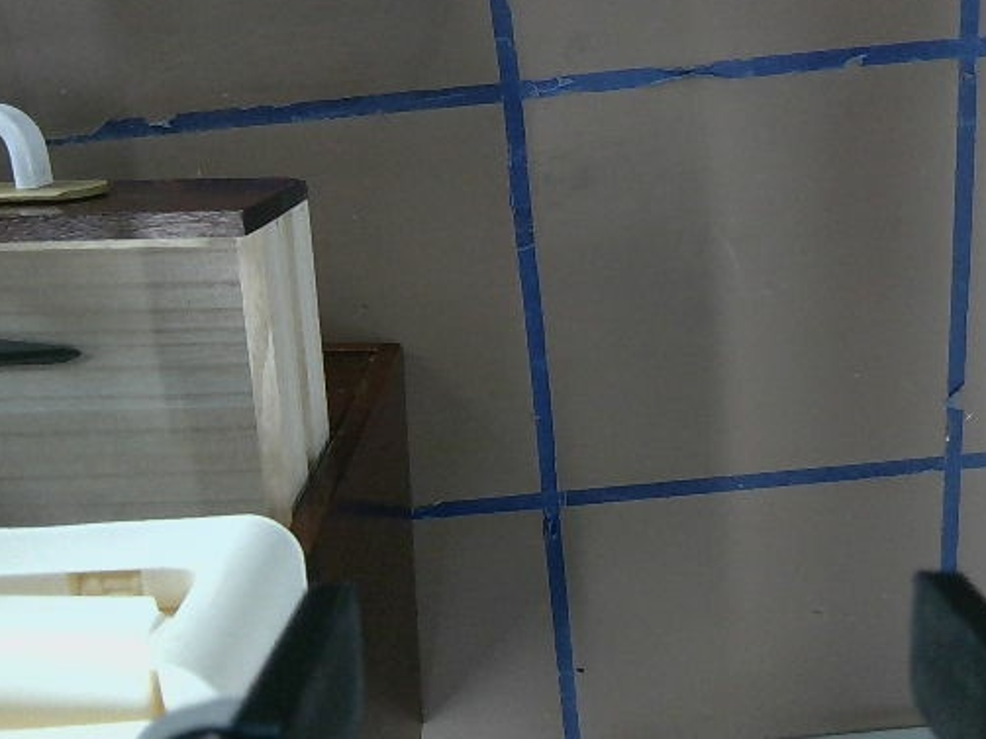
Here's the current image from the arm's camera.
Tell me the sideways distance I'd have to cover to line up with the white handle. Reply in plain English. To be in line with the white handle, the fingertips should slide 20.6 cm to the left.
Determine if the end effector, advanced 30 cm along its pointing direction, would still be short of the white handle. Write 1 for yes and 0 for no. 0
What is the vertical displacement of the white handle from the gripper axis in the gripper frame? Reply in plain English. The end-effector-frame vertical offset from the gripper line to the white handle comes out to 9.5 cm up.
